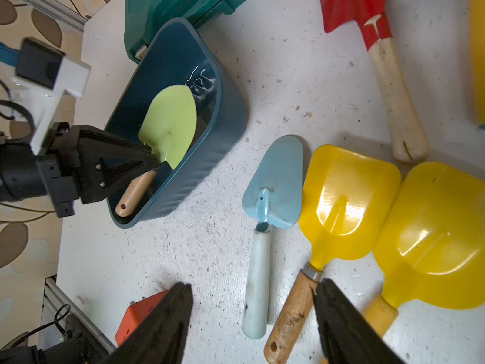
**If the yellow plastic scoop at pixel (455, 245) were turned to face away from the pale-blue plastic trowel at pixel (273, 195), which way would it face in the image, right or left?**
Right.

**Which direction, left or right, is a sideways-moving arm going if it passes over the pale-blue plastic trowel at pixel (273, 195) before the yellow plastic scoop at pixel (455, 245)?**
Right.

